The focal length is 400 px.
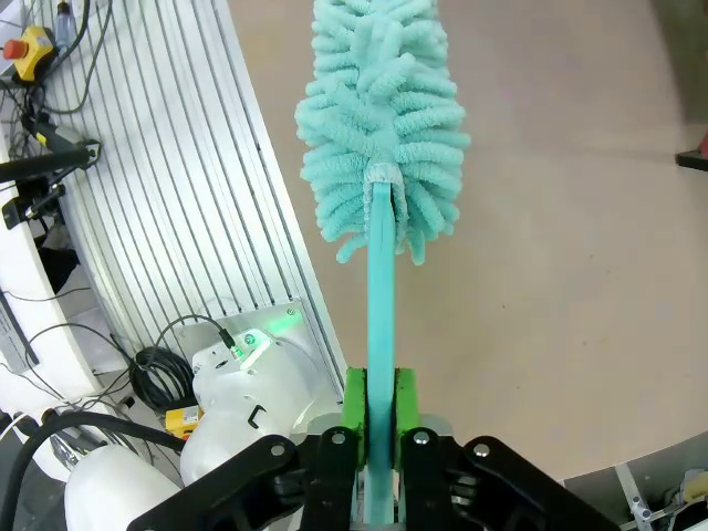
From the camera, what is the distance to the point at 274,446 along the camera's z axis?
101 millimetres

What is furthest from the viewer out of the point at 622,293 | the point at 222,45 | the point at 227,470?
the point at 222,45

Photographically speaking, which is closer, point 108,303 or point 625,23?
point 625,23

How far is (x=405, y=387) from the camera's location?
0.130m

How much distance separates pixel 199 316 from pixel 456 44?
0.552 metres

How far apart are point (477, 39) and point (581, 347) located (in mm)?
309

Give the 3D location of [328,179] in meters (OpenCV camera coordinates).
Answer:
(-0.006, -0.036, 0.147)

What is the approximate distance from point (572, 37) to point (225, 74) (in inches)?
16.44

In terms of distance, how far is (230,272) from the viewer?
59.1 centimetres

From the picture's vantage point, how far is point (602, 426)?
14.90 inches

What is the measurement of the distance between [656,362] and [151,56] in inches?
30.07

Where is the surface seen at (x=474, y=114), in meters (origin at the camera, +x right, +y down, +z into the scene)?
(0.112, -0.138, 0.313)

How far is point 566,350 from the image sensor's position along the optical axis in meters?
0.362

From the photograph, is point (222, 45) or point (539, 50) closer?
point (539, 50)

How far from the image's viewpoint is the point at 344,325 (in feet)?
1.392

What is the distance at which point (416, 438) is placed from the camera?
0.343 feet

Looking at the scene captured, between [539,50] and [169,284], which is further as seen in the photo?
[169,284]

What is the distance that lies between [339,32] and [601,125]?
265mm

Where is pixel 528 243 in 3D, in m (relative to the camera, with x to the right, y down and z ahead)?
(0.167, -0.029, 0.339)

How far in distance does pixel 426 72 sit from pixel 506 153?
21.1 cm

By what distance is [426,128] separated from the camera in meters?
0.139

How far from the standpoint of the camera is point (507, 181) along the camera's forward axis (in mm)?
325

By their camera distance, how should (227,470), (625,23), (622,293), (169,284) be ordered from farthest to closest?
(169,284) → (622,293) → (625,23) → (227,470)
